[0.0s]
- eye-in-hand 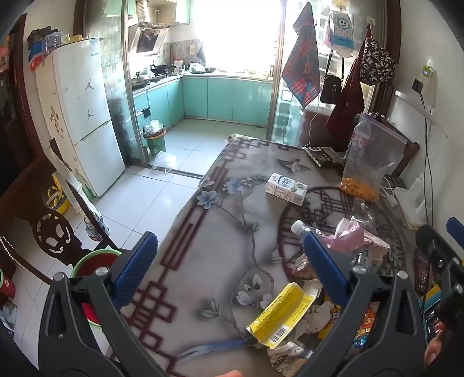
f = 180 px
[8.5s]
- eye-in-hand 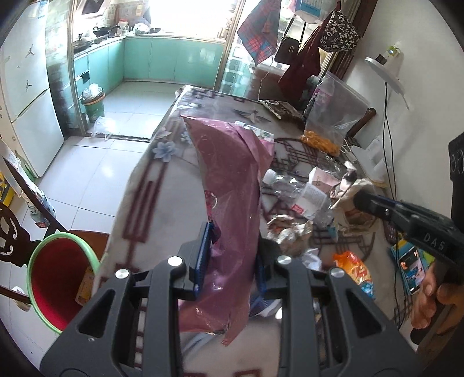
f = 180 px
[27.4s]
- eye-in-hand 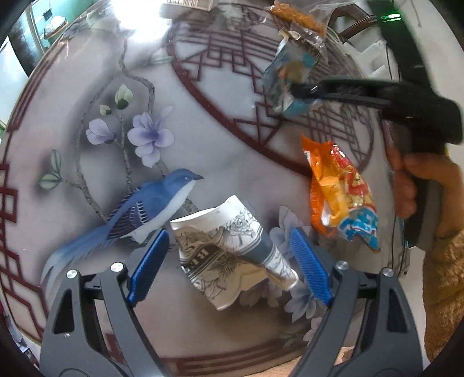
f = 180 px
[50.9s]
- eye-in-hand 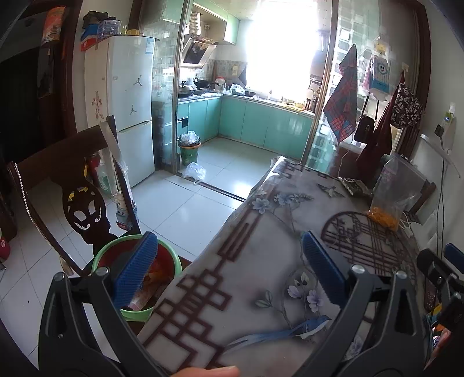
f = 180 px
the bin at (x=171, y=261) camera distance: 0.42 m
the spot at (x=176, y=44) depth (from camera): 1.21 m
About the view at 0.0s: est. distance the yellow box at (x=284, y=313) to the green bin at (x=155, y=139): 1.98 m
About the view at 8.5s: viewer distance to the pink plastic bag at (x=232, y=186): 0.09 m
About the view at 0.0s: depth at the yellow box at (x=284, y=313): 0.23 m
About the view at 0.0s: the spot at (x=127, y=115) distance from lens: 1.45 m
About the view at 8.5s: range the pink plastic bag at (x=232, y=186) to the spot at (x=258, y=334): 0.26 m
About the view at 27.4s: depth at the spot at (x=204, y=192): 0.15 m
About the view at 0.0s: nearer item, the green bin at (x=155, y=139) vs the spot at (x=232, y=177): the spot at (x=232, y=177)
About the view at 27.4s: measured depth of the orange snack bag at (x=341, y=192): 0.14 m
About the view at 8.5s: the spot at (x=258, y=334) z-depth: 0.20 m
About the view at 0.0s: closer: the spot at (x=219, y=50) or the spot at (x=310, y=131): the spot at (x=310, y=131)
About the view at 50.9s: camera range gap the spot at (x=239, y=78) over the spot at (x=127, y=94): 1.74 m
